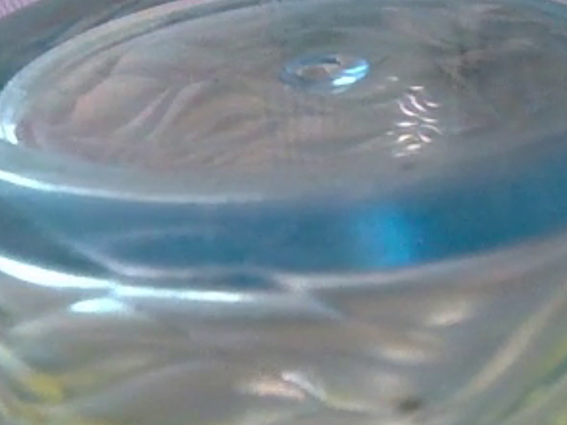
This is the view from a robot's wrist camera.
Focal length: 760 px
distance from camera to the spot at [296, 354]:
0.063 m
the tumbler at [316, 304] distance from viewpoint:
0.062 m
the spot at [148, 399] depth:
0.066 m
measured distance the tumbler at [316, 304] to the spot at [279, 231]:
0.007 m
